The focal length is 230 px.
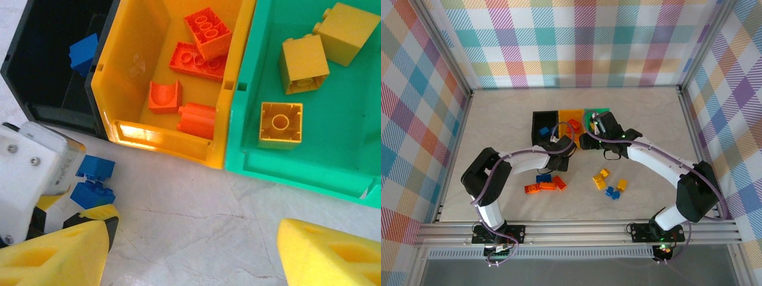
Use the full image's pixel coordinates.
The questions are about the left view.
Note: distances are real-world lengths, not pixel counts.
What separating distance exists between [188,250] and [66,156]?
5.83 inches

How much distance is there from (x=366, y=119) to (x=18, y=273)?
0.255 metres

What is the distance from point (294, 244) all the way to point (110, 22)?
0.224 metres

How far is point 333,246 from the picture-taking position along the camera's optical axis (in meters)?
0.068

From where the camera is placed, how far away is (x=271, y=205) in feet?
0.715

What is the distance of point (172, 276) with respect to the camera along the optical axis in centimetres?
23.0

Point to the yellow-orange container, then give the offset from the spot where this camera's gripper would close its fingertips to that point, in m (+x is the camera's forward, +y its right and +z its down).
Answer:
(173, 143), offset (0.119, -0.015, -0.036)

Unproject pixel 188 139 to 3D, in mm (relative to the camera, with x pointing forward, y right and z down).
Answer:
(203, 1, -4)

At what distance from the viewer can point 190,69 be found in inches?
9.74

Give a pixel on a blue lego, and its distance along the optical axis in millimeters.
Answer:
[83,53], 271 millimeters

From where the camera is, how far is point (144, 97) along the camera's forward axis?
26.1cm

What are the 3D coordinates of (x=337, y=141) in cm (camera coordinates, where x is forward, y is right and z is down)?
(21.1, 13.6, -0.2)

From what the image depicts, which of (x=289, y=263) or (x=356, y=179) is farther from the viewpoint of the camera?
(x=356, y=179)

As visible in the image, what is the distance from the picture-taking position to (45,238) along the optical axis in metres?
0.074

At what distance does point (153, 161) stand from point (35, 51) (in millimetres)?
182

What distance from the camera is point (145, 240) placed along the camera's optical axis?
24.4cm

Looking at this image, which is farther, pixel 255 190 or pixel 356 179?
pixel 255 190

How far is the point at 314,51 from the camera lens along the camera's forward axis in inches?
7.85

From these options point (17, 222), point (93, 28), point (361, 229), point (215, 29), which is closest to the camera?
point (17, 222)

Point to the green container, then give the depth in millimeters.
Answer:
(285, 167), 182 millimeters
